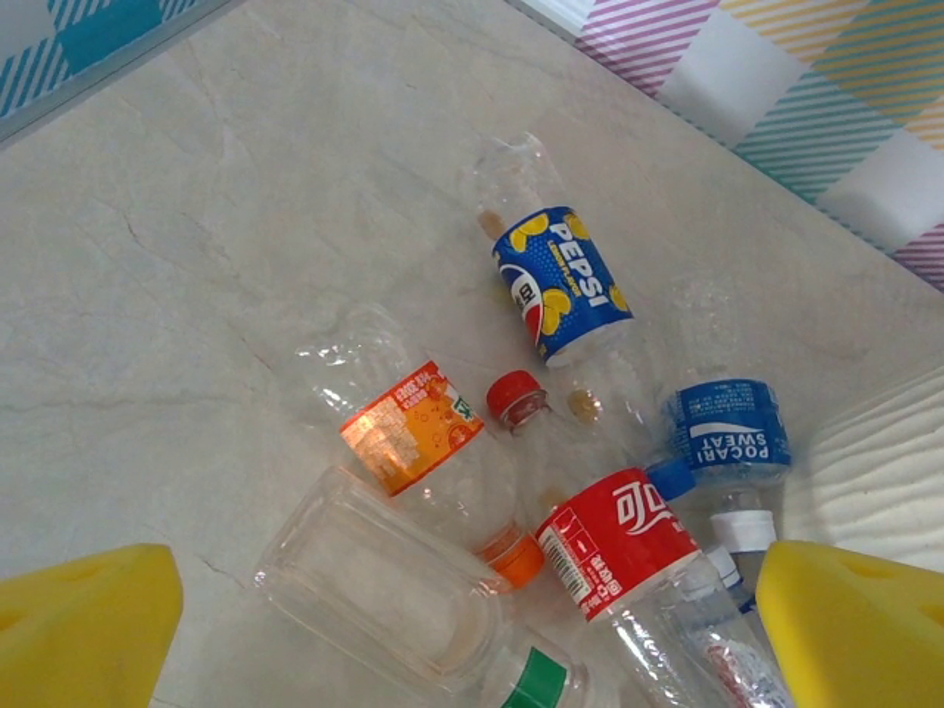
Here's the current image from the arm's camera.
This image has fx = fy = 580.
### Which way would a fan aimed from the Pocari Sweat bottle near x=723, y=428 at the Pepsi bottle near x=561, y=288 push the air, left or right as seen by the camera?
left

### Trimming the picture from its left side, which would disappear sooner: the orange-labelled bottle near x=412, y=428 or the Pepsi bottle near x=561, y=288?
the orange-labelled bottle

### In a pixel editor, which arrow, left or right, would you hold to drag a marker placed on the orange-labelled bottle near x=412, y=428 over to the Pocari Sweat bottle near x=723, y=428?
right

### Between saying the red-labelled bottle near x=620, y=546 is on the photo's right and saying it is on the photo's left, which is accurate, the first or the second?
the first

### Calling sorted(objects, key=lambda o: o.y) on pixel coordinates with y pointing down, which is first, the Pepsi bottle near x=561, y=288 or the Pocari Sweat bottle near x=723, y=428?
the Pepsi bottle

